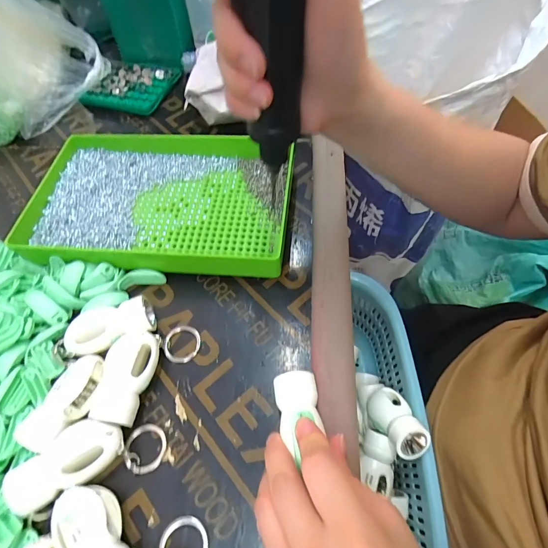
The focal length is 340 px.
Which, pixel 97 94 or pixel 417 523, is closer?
pixel 417 523

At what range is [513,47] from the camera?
510mm

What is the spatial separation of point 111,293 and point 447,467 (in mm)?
324

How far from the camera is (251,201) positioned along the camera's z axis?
34.3cm

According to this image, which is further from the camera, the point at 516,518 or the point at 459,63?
the point at 459,63

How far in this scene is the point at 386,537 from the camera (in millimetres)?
161

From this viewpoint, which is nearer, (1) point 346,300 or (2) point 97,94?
(1) point 346,300

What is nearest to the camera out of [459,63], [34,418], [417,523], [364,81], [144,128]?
[364,81]

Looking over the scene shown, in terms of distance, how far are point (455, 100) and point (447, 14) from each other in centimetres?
25.5

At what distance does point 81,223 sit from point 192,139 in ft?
0.449

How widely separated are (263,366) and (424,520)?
0.617 feet

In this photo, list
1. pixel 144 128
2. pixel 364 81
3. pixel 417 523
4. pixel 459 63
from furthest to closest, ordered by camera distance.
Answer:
pixel 459 63, pixel 144 128, pixel 417 523, pixel 364 81

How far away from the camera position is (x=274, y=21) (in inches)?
6.92

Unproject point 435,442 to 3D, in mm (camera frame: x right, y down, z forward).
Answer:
(140, 146, 294)

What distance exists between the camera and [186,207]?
0.346 meters

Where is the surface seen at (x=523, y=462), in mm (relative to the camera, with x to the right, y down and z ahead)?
(190, 143, 257)

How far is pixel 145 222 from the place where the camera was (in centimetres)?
34.2

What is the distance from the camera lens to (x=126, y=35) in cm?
46.5

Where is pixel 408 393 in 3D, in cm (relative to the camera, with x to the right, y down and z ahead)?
(12.8, 11.5, 32.5)

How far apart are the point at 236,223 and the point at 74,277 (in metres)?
0.149

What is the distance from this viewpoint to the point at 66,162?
36.9cm

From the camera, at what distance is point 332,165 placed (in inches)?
13.66

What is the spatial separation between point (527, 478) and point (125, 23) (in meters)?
0.644
